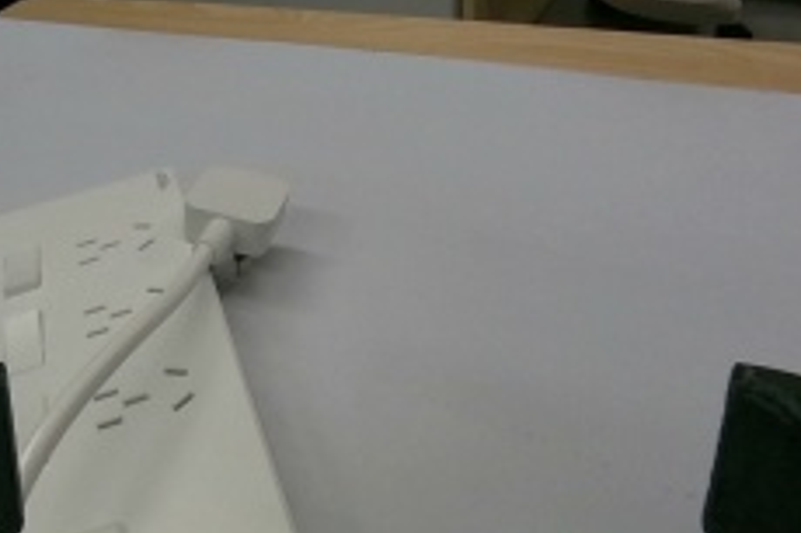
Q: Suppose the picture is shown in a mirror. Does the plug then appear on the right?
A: Yes
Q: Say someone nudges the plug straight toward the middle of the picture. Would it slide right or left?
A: Right
